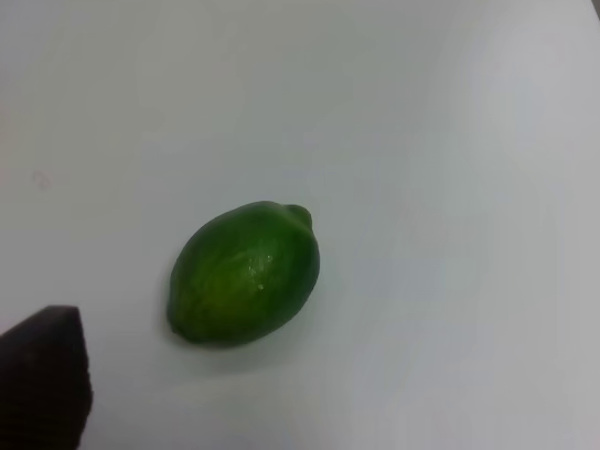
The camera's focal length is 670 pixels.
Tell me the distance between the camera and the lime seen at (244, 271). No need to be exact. Maybe 33 centimeters.
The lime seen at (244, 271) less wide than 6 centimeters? No.
